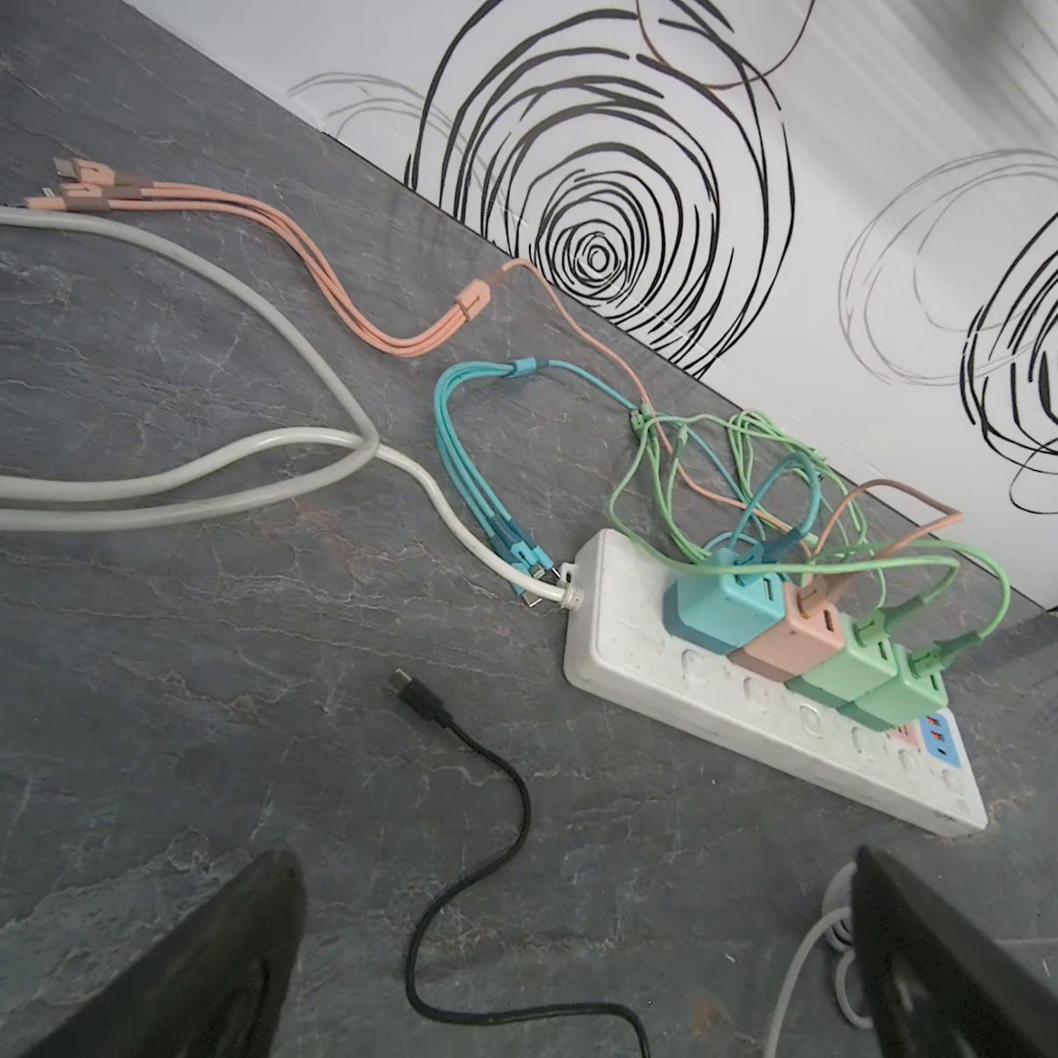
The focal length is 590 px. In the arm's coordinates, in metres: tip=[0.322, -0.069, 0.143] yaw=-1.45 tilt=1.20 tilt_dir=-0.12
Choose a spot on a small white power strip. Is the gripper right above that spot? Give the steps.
Small white power strip: pixel (633, 663)
Going straight down, the gripper lands at: (337, 960)
Offset right in the image ≈ 0.103 m
Offset up in the image ≈ 0.109 m
Image right, in the arm's axes = (cos(yaw), sin(yaw)) = (cos(-1.45), sin(-1.45)) = (0.121, -0.993)
Image up, in the arm's axes = (-sin(yaw), cos(yaw)) = (0.993, 0.121)
Move = offset right · image right + offset up · image up = 0.103 · (0.121, -0.993) + 0.109 · (0.993, 0.121) = (0.121, -0.089) m
Goal = tip + move = (0.322, -0.069) + (0.121, -0.089) = (0.443, -0.158) m
Distance to move = √(0.121² + (-0.089)²) = 0.150 m
Lined up (within 0.02 m)? 0.150 ≥ 0.02, so no
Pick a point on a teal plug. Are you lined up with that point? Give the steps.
Teal plug: pixel (721, 611)
Going straight down, the gripper lands at: (337, 960)
Offset right in the image ≈ 0.133 m
Offset up in the image ≈ 0.129 m
Image right, in the arm's axes = (cos(yaw), sin(yaw)) = (cos(-1.45), sin(-1.45)) = (0.121, -0.993)
Image up, in the arm's axes = (-sin(yaw), cos(yaw)) = (0.993, 0.121)
Move = offset right · image right + offset up · image up = 0.133 · (0.121, -0.993) + 0.129 · (0.993, 0.121) = (0.144, -0.116) m
Goal = tip + move = (0.322, -0.069) + (0.144, -0.116) = (0.466, -0.185) m
Distance to move = √(0.144² + (-0.116)²) = 0.185 m
Lined up (within 0.02 m)? 0.185 ≥ 0.02, so no
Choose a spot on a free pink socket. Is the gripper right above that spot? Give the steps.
Free pink socket: pixel (804, 637)
Going straight down, the gripper lands at: (337, 960)
Offset right in the image ≈ 0.178 m
Offset up in the image ≈ 0.125 m
Image right, in the arm's axes = (cos(yaw), sin(yaw)) = (cos(-1.45), sin(-1.45)) = (0.121, -0.993)
Image up, in the arm's axes = (-sin(yaw), cos(yaw)) = (0.993, 0.121)
Move = offset right · image right + offset up · image up = 0.178 · (0.121, -0.993) + 0.125 · (0.993, 0.121) = (0.146, -0.162) m
Goal = tip + move = (0.322, -0.069) + (0.146, -0.162) = (0.468, -0.231) m
Distance to move = √(0.146² + (-0.162)²) = 0.218 m
Lined up (within 0.02 m)? 0.218 ≥ 0.02, so no
